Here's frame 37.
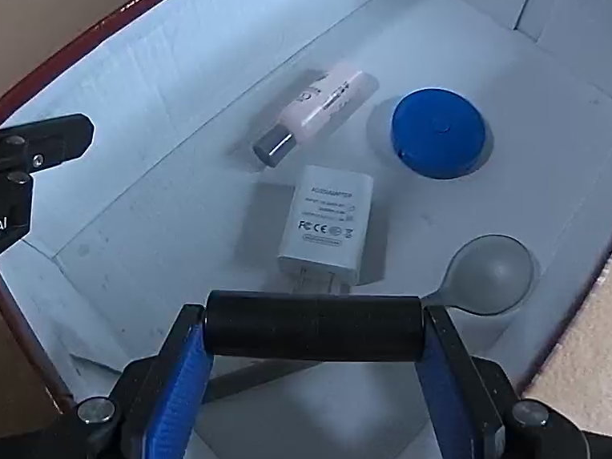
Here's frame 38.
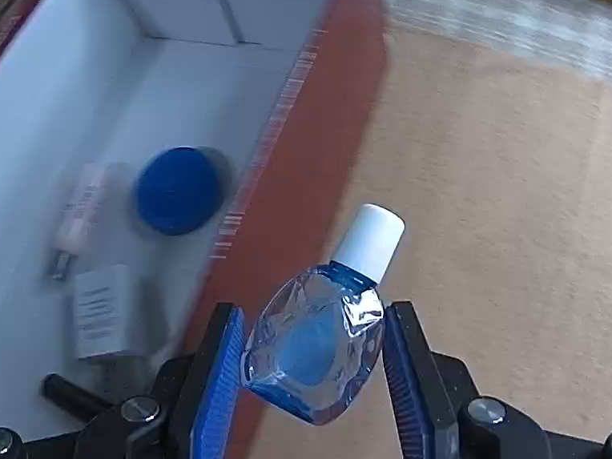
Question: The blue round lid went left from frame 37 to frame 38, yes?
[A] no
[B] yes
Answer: [B] yes

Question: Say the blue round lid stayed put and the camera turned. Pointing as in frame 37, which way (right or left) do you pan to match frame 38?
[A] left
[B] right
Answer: [B] right

